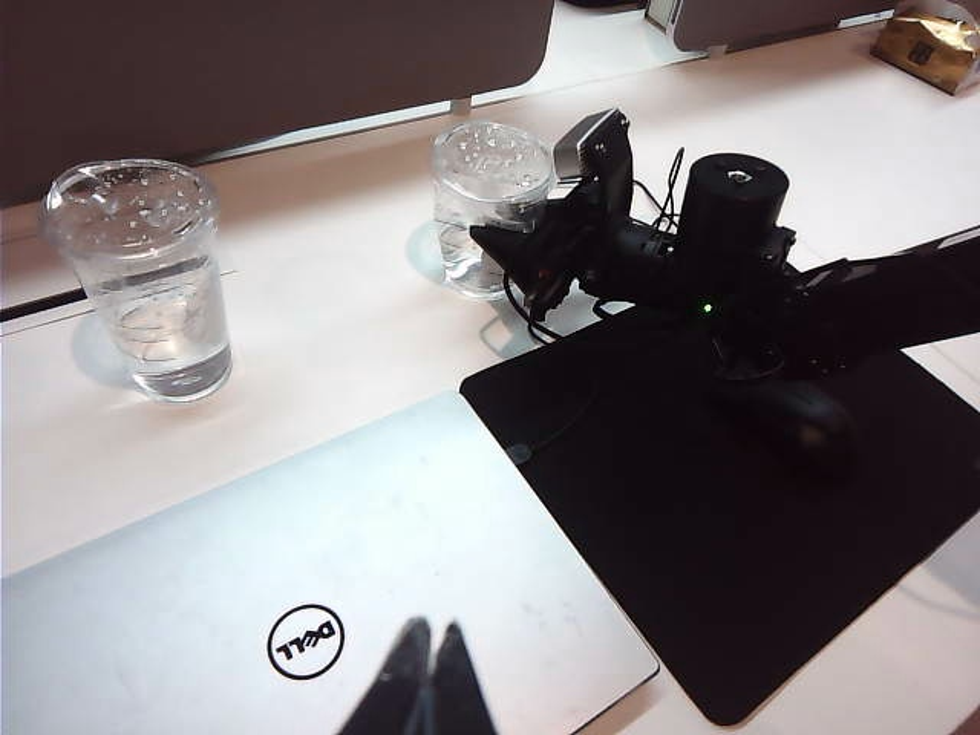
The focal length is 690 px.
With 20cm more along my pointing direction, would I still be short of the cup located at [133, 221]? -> Yes
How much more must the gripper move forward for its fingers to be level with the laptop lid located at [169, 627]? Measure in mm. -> 197mm
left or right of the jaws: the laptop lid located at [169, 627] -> Left
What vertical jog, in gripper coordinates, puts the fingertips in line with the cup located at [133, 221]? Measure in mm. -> Down 39mm
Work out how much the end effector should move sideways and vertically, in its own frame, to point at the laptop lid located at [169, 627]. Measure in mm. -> Left 173mm; down 226mm
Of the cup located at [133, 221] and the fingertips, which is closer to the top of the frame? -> The cup located at [133, 221]
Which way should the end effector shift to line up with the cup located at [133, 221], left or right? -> Left
